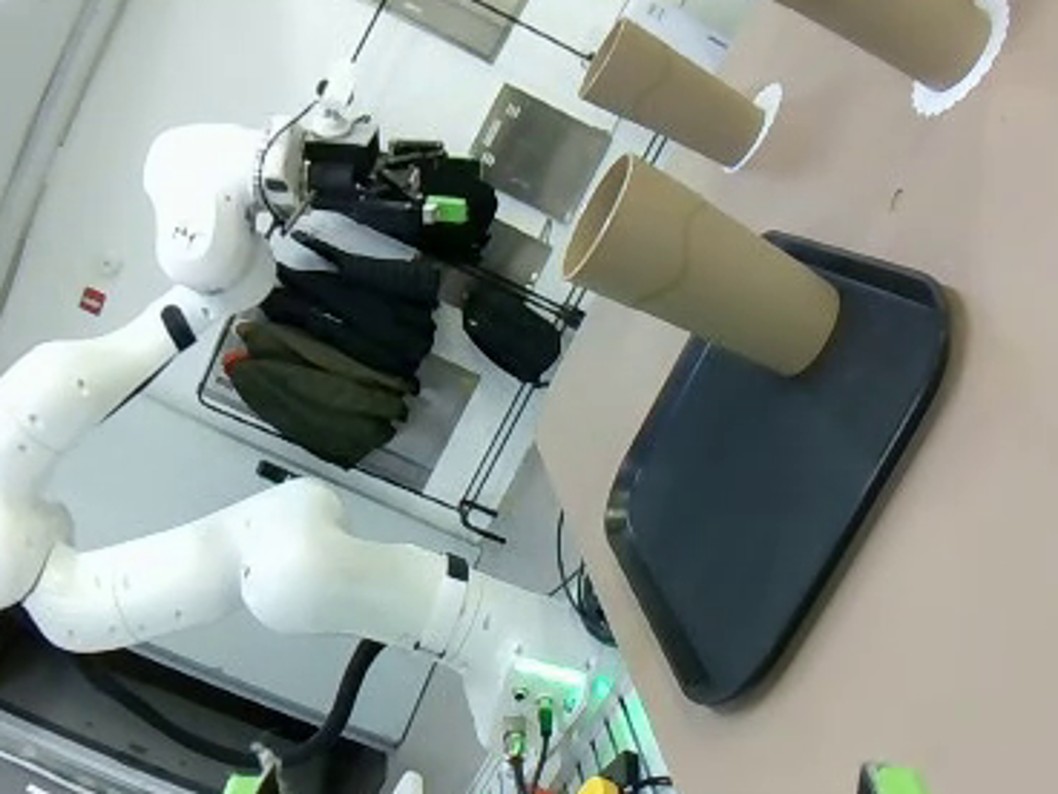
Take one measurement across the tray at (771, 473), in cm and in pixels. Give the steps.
Physical size ≈ 26.6 cm
Opposite edges: (656, 638), (875, 263)
Size in pixels = √((875 - 656)² + (638 - 263)²) = 434 px
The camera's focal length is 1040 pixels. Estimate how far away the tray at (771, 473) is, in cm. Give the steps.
Distance from the camera = focal length · physical size / size in pixels = 1040 · 26.6 / 434 = 63.7 cm
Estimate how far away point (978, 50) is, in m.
0.565
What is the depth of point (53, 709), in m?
4.682
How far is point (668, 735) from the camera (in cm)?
59.6
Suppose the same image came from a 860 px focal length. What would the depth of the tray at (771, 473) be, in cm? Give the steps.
Distance from the camera = focal length · physical size / size in pixels = 860 · 26.6 / 434 = 52.7 cm
